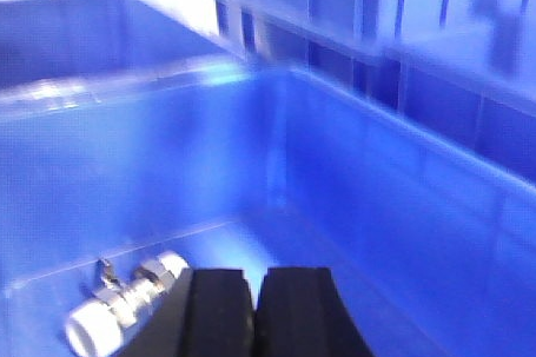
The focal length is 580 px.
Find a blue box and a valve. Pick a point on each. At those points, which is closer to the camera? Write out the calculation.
Blue box: pixel (494, 202), depth ~ 36.9 cm
Valve: pixel (123, 305), depth ~ 45.5 cm
Depths: 36.9 < 45.5
Answer: blue box
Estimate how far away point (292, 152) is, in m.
0.584
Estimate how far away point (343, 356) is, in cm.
8.6
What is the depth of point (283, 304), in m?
0.098
